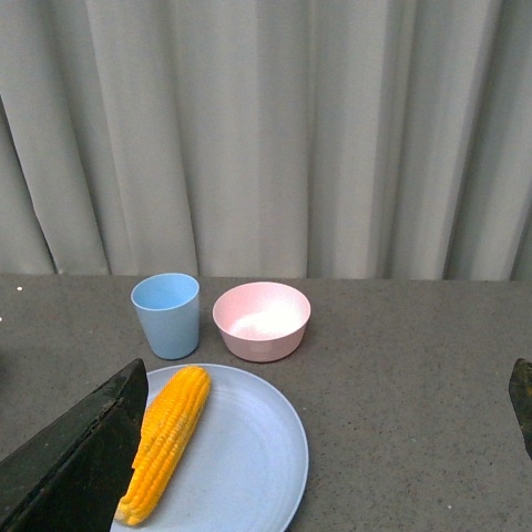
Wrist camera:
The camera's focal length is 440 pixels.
Right now, the corn at column 171, row 416 is 33.4 centimetres from the gripper tips.
The horizontal and vertical correction to target the plate at column 237, row 481 is 4.9 centimetres left and 28.3 centimetres down.
To be level with the plate at column 237, row 481, the gripper must still advance 16.5 centimetres.
